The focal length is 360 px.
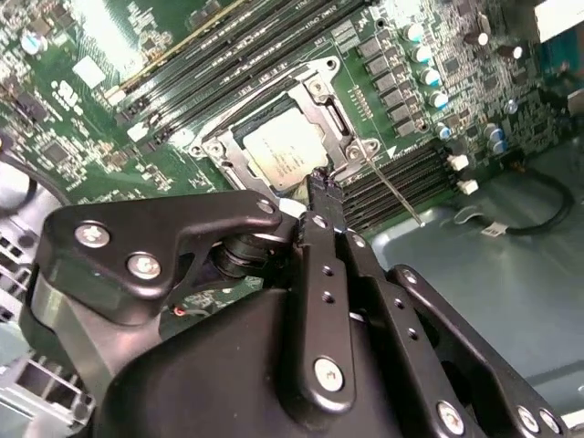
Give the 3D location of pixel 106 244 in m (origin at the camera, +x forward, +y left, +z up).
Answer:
(0.070, 0.036, -0.005)

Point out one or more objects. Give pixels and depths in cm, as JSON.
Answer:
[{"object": "cover", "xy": [315, 96], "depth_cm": 20.4}, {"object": "thin metal locking lever", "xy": [394, 191], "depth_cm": 23.8}]

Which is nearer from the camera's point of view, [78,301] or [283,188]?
[78,301]

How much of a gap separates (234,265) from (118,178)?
0.16 meters

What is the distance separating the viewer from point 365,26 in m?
0.19

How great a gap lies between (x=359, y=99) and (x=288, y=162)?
5.5cm

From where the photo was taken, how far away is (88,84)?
0.653 feet

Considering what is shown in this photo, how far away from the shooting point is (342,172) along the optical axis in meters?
0.23

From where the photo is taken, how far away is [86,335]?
0.209ft

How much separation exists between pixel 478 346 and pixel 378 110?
0.499ft

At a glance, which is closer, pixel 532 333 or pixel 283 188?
pixel 532 333

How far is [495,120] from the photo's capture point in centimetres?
22.0

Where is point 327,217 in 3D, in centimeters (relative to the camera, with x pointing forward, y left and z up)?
(13.5, -1.4, 0.0)

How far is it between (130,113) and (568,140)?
0.27 m

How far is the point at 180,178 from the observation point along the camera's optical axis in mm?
232

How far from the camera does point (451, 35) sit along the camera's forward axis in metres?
0.19

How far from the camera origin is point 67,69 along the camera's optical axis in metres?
0.20

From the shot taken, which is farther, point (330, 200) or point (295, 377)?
point (330, 200)
